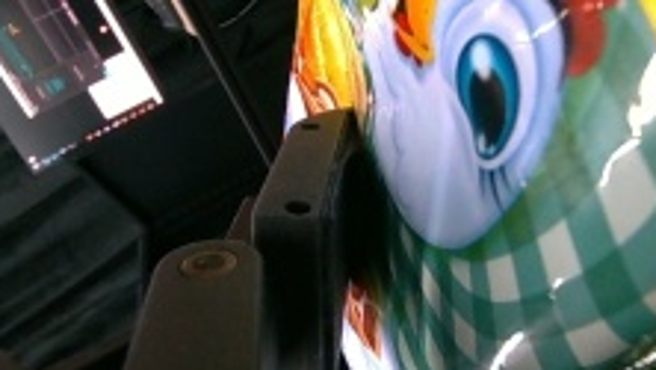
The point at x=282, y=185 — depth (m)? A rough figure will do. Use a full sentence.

Looking through the camera, the point at x=282, y=185 is about 0.10 metres away.

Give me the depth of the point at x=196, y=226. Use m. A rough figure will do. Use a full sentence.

Seen from the camera, the point at x=196, y=226 lies at a depth of 2.38 metres.

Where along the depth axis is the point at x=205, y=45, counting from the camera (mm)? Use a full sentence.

The depth of the point at x=205, y=45 is 1216 millimetres.

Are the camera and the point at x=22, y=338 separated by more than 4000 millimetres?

no

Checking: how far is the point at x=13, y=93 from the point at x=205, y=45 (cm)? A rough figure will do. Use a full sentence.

As the crow flies, the point at x=13, y=93 to the point at x=205, y=45 is 79 centimetres.

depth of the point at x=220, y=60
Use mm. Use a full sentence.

From the viewpoint of this photo, the point at x=220, y=60 is 1223 millimetres away.

